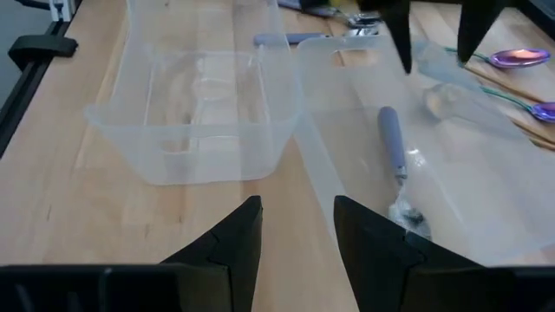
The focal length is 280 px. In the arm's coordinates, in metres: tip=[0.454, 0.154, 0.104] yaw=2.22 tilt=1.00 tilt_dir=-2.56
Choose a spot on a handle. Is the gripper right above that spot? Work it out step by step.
Handle: at (388, 120)
Where the gripper would land: (274, 281)
Error right in the image ≈ 0.121 m
Error up in the image ≈ 0.164 m
Image right, in the arm's axes = (cos(yaw), sin(yaw)) = (cos(2.22), sin(2.22)) = (-0.605, 0.797)
Image up, in the arm's axes = (-sin(yaw), cos(yaw)) = (-0.797, -0.605)
Move = error right · image right + error up · image up = 0.121 · (-0.605, 0.797) + 0.164 · (-0.797, -0.605) = (-0.204, -0.003) m
Goal = tip + move = (0.454, 0.154) + (-0.204, -0.003) = (0.250, 0.151) m
Distance to move = √((-0.204)² + (-0.003)²) = 0.204 m
Lined up (within 0.02 m)? 0.204 ≥ 0.02, so no
